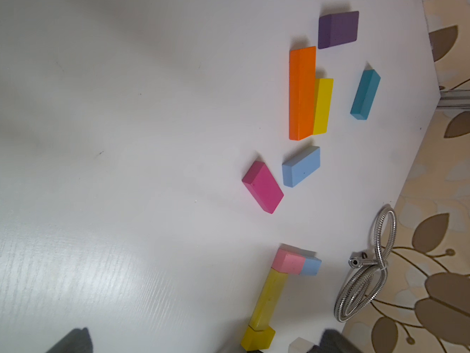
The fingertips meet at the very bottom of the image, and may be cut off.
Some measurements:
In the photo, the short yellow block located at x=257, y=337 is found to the right of the gripper.
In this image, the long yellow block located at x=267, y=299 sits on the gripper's right.
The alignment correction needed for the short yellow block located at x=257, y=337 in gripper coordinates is 7.9 centimeters right and 23.7 centimeters down.
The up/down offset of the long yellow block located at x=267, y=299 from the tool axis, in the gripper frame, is 18.0 centimeters down.
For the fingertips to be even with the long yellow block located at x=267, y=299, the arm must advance 18.9 centimeters.
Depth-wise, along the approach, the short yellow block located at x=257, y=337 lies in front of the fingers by 17.3 centimeters.
